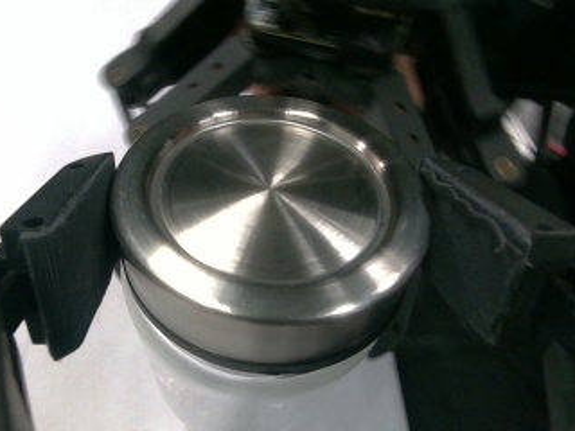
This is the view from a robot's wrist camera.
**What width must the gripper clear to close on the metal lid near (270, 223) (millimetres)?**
Approximately 67 millimetres.

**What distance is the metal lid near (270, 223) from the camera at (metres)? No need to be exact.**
Approximately 0.08 metres.

